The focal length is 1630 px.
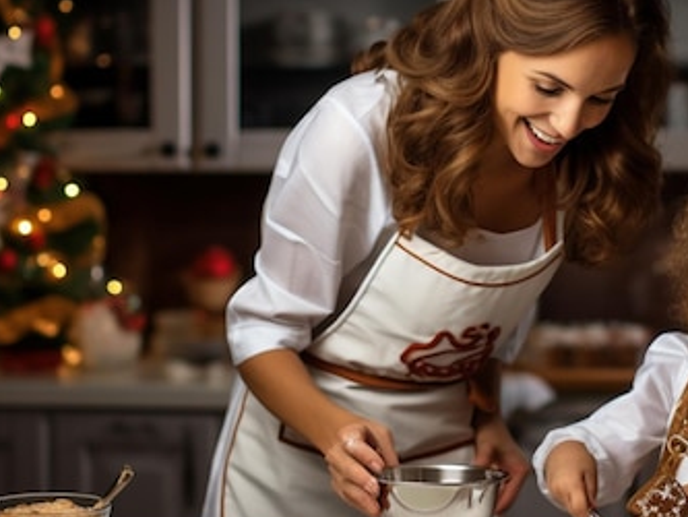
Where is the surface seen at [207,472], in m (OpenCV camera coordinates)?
(-0.27, 0.43, 3.27)

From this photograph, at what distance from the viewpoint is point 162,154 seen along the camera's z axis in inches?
144

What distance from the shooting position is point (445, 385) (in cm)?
213

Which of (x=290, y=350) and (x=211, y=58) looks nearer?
(x=290, y=350)

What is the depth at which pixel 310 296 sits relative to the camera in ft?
6.41

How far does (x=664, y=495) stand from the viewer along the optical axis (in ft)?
4.87

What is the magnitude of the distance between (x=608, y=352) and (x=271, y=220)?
1.64 metres

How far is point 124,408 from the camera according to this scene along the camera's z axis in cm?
331

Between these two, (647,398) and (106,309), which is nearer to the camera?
(647,398)

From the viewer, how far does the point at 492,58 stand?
1828 millimetres

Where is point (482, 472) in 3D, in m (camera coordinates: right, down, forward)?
(0.14, 0.21, 1.62)

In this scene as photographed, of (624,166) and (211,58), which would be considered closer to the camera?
(624,166)

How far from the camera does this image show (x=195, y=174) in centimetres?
403

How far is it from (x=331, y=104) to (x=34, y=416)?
1605 millimetres

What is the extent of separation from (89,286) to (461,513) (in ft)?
7.15

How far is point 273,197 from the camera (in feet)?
6.43

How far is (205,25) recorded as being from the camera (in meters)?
3.65

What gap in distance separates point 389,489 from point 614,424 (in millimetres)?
373

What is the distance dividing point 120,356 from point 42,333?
0.57 feet

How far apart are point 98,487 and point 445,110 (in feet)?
5.54

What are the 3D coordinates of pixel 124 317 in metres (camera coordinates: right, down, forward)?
(-0.48, 0.13, 3.62)
